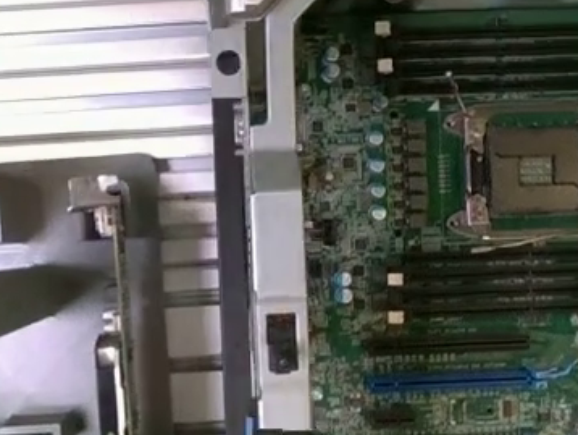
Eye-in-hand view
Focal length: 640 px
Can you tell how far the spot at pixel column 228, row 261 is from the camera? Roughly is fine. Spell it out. Thirty-six centimetres.
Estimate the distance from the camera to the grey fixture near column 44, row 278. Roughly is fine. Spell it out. Thirty-four centimetres.
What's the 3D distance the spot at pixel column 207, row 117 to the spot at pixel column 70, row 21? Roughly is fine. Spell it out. Ten centimetres.
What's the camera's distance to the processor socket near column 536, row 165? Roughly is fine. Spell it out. Thirty-seven centimetres.
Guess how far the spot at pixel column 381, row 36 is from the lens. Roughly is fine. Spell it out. Thirty-five centimetres.
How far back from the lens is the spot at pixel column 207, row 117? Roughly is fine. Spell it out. Thirty-eight centimetres.
